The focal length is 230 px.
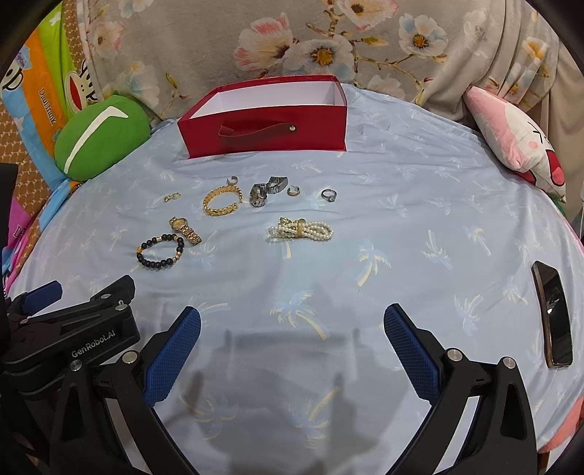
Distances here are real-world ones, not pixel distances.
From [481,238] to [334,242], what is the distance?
215mm

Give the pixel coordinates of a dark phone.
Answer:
(552, 314)

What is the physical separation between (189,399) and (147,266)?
0.532ft

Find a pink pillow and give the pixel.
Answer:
[518,139]

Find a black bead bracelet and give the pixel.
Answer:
(160,249)

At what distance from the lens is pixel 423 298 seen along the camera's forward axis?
18.9 cm

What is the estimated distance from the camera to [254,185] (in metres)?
0.296

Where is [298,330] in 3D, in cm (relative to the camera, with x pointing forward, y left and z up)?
(18.0, -0.4, -7.1)

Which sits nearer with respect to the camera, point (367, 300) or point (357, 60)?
point (367, 300)

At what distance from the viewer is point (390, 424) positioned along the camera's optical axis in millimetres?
119

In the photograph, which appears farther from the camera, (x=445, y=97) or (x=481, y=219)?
(x=445, y=97)

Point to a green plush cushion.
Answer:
(100, 135)

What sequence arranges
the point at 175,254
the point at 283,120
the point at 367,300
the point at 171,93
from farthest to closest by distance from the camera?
the point at 171,93
the point at 283,120
the point at 175,254
the point at 367,300

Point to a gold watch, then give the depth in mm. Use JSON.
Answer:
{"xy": [184, 228], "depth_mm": 267}

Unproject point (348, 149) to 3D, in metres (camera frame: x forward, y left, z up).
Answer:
(0.394, -0.105, 0.182)

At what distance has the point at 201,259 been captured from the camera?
0.237 meters

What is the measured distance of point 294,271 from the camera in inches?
8.70

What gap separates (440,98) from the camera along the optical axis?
49.7 centimetres

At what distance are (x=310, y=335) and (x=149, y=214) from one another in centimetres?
29.9

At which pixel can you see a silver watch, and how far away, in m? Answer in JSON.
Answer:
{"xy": [261, 190], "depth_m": 0.298}

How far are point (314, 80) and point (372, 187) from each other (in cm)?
38.6

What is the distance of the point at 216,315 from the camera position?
7.57 inches

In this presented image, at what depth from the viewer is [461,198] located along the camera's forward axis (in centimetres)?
29.0
